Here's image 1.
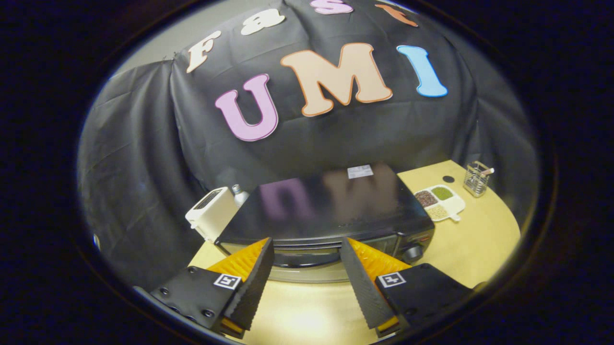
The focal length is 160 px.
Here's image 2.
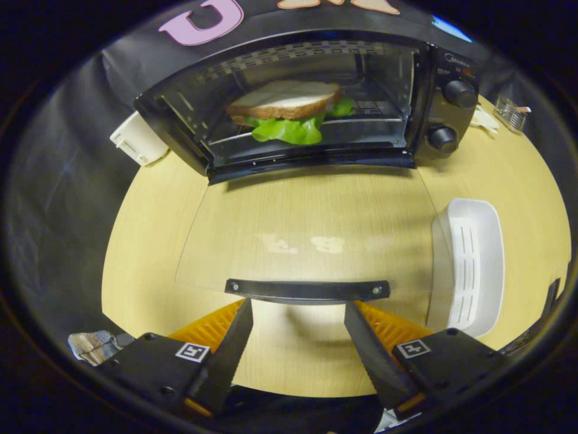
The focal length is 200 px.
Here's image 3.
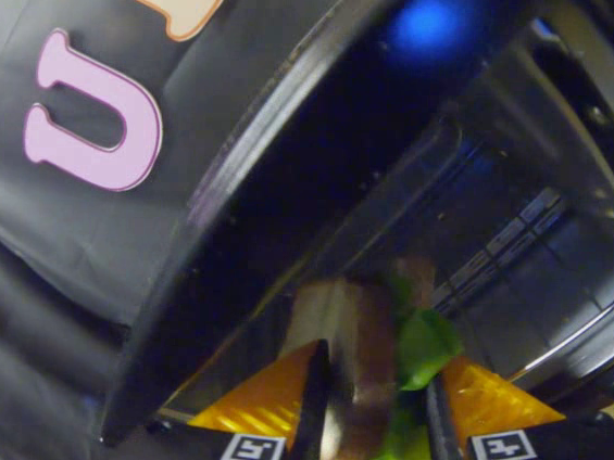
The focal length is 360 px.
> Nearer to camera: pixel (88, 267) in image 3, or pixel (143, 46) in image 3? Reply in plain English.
Of pixel (88, 267) in image 3 and pixel (143, 46) in image 3, the shallower in depth is pixel (143, 46) in image 3.
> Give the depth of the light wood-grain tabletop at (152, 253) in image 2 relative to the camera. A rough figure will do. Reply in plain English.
Looking through the camera, the light wood-grain tabletop at (152, 253) in image 2 is about 26cm away.
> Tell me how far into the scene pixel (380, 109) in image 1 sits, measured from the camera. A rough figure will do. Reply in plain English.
The camera sees pixel (380, 109) in image 1 at a depth of 50cm.
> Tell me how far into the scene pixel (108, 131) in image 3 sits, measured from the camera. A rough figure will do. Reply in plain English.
Relative to the camera, pixel (108, 131) in image 3 sits at a depth of 54cm.
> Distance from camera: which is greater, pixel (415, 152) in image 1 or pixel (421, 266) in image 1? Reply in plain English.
Of pixel (415, 152) in image 1 and pixel (421, 266) in image 1, the one farther from the camera is pixel (415, 152) in image 1.
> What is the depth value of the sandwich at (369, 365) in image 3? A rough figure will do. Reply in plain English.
The scene depth at the sandwich at (369, 365) in image 3 is 11cm.
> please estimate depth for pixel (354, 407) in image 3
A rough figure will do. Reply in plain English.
Measured from the camera, pixel (354, 407) in image 3 is 10cm away.
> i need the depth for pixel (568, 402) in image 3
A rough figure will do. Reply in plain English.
Pixel (568, 402) in image 3 lies at roughly 11cm from the camera.
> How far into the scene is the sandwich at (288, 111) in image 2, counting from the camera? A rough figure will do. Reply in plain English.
The camera sees the sandwich at (288, 111) in image 2 at a depth of 15cm.
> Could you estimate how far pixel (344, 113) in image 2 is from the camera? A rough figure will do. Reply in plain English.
Pixel (344, 113) in image 2 sits 17cm from the camera.
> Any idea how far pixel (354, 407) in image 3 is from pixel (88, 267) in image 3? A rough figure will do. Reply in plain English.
Measured in 3D, the distance from pixel (354, 407) in image 3 to pixel (88, 267) in image 3 is 77cm.
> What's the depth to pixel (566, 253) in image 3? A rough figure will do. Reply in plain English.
Along the camera's viewing axis, pixel (566, 253) in image 3 is 14cm out.
